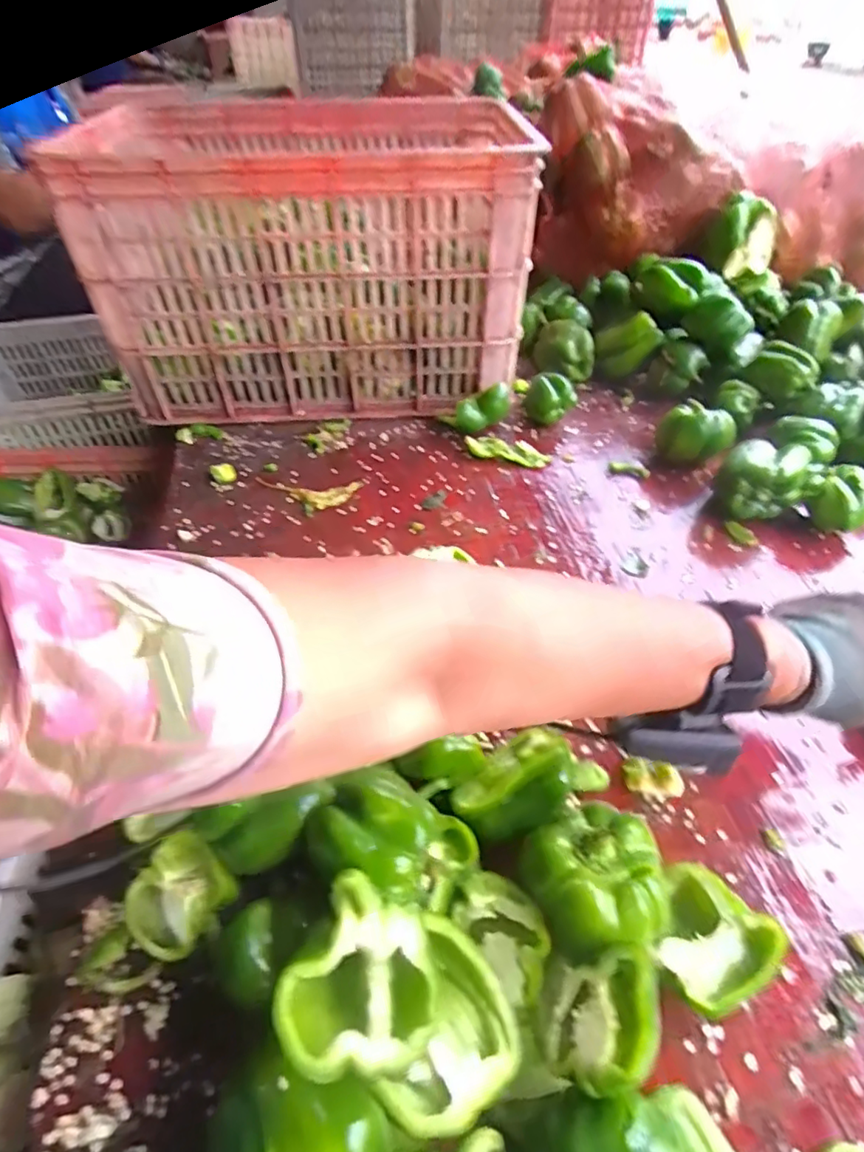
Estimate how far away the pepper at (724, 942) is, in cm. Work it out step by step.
Opposite edges: (665, 870), (785, 961)
True size ≈ 8.6 cm
Size in the image = sqrt((785 - 665)^2 + (961 - 870)^2) = 151 px
Focal length ≈ 560 px
Depth = focal length * true size / size in the image = 560 * 8.6 / 151 = 31.9 cm
